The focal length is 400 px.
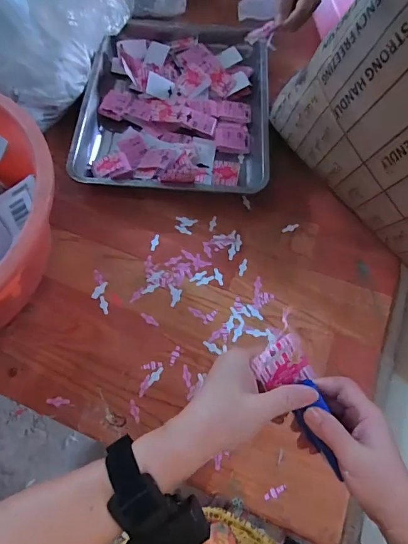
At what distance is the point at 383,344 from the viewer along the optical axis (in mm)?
588

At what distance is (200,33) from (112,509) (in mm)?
883

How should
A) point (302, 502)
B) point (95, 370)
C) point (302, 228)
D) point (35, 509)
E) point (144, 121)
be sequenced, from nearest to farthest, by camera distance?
1. point (35, 509)
2. point (302, 502)
3. point (95, 370)
4. point (302, 228)
5. point (144, 121)

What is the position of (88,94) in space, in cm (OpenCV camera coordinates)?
(-21.8, -33.3, 75.0)

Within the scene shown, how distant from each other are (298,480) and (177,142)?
0.57 meters

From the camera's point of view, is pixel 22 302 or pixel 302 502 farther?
pixel 22 302

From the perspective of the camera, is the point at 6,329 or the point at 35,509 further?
the point at 6,329

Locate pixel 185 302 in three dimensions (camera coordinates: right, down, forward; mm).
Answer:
(-29, 47, 615)

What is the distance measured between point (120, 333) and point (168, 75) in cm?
55.3

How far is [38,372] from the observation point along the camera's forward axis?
21.98 inches

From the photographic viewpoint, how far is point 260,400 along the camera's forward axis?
0.33 m

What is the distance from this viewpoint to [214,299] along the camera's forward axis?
0.62m

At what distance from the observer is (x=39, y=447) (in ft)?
3.91

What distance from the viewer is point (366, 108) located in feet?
1.63

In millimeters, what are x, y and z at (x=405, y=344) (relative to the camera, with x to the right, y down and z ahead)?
(308, 111, 610)

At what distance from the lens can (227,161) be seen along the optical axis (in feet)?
2.41

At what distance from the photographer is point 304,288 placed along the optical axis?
63.8cm

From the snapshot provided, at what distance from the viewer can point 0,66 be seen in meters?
0.69

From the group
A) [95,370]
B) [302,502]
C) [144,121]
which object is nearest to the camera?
[302,502]

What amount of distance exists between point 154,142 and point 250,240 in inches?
10.22

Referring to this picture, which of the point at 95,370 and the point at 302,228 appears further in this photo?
the point at 302,228

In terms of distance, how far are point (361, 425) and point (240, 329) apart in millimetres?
263

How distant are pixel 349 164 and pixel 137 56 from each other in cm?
51.5
